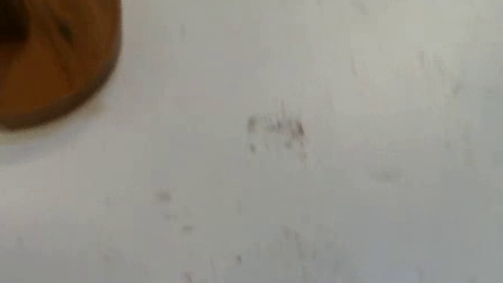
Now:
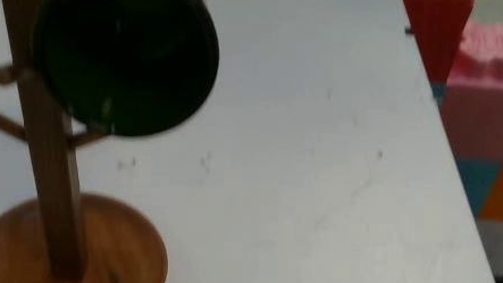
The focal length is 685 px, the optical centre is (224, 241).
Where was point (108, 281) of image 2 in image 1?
[58, 32]
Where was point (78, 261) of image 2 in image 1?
[15, 14]
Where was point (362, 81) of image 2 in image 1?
out of view
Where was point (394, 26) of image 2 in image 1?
out of view
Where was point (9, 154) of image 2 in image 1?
out of view
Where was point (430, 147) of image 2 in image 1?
out of view
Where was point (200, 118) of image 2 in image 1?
out of view
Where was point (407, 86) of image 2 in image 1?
out of view
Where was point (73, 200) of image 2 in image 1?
out of view
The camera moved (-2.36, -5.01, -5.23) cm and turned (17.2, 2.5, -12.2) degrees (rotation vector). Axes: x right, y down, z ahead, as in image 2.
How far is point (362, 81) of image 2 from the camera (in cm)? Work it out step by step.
Same point in image 1: out of view, so can't triangulate
Estimated depth ≈ 73.3 cm
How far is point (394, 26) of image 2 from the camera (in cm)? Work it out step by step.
Same point in image 1: out of view, so can't triangulate
Estimated depth ≈ 80.5 cm
